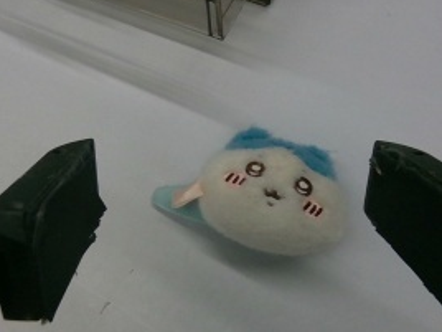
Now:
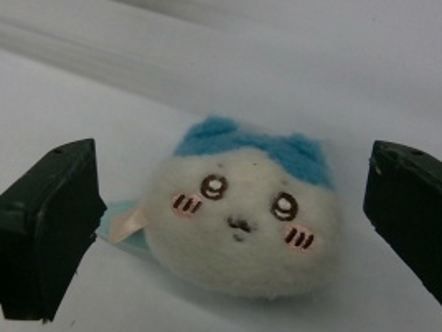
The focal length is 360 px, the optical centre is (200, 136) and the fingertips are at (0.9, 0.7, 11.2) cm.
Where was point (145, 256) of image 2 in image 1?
[192, 224]
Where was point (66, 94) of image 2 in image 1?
[138, 105]
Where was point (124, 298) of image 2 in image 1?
[172, 255]
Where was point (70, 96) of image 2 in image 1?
[141, 107]
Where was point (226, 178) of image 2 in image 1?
[264, 164]
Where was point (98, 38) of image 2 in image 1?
[166, 68]
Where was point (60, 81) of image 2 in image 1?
[134, 95]
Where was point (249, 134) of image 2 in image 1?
[280, 139]
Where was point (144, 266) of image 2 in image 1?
[190, 233]
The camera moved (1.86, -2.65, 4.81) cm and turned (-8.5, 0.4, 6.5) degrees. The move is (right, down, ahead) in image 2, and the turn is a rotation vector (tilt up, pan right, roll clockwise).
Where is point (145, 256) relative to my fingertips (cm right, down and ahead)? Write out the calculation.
In image 1: (192, 224)
Lens distortion: small
With the camera's turn undone = (192, 224) rotated by (8.5, -0.4, -6.5) degrees = (197, 170)
Disparity in y = 170 − 256 = -86 px
Pixels from centre = 170 − 136 = 34 px
Depth = (focal length × move down − pixels from centre × move ahead) / disparity = (360 × (-2.65) − 34 × 4.81) / (-86) = (-954 − 163.54) / (-86) = -1117.54 / (-86) = 13.0 cm
Right of the camera = (x − centre x) × depth / focal length = (145 − 200) × 13.0 / 360 = -2.0 cm
Down from the camera = (y − centre y) × depth / focal length = (256 − 136) × 13.0 / 360 = 4.3 cm
From the fingertips = (right, down, depth) − fingertips = (-2.0, 4.3, 13.0) − (0.9, 0.7, 11.2) = (-2.9, 3.6, 1.8) cm
Between the fingers? no
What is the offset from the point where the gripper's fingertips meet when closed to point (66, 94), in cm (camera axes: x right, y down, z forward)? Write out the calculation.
In image 1: (138, 105)
Lens distortion: small
With the camera's turn undone = (138, 105) rotated by (8.5, -0.4, -6.5) degrees = (128, 58)
Disparity in x = 128 − 66 = 62 px
Pixels from centre = 128 − 200 = -72 px
Depth = (focal length × move right − pixels from centre × move ahead) / disparity = (360 × 1.86 − (-72) × 4.81) / 62 = (669.6 − (-346.32)) / 62 = 1015.92 / 62 = 16.4 cm
Right of the camera = (x − centre x) × depth / focal length = (66 − 200) × 16.4 / 360 = -6.1 cm
Down from the camera = (y − centre y) × depth / focal length = (94 − 136) × 16.4 / 360 = -1.9 cm
From the fingertips = (right, down, depth) − fingertips = (-6.1, -1.9, 16.4) − (0.9, 0.7, 11.2) = (-7.0, -2.6, 5.2) cm
Between the fingers? no
